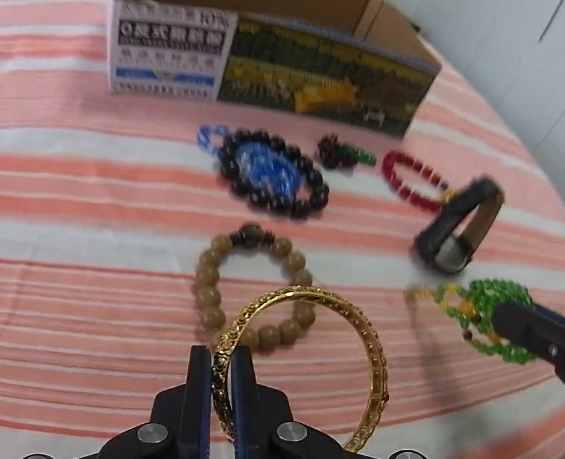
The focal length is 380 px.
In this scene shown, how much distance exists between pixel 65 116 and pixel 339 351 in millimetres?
236

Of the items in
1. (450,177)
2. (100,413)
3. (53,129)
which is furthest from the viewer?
(450,177)

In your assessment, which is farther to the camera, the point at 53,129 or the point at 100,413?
the point at 53,129

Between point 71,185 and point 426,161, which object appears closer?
point 71,185

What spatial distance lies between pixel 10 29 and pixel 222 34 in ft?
0.857

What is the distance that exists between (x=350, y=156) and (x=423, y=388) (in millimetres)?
180

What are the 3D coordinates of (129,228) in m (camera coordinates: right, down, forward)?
(-0.081, -0.001, 0.192)

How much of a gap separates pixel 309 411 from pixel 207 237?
10.6 cm

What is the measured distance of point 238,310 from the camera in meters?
0.184

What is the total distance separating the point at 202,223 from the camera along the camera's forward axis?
0.694ft

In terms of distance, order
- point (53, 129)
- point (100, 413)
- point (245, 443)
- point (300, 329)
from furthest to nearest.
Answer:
point (53, 129)
point (300, 329)
point (100, 413)
point (245, 443)

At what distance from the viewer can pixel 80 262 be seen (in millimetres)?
169

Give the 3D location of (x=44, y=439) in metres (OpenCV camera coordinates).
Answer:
(-0.092, 0.083, 0.112)

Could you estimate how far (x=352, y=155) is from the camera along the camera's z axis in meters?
0.301

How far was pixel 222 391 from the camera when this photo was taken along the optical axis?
0.108 metres

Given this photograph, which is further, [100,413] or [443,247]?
[443,247]

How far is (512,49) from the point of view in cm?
185.9

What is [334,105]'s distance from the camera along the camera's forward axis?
1.042 ft

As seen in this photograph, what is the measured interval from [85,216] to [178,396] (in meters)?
0.138

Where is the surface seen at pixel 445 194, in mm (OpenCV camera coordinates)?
(145, -32, 316)

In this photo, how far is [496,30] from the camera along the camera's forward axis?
6.379 ft

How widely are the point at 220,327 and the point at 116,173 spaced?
0.379 feet

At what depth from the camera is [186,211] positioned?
0.213 metres
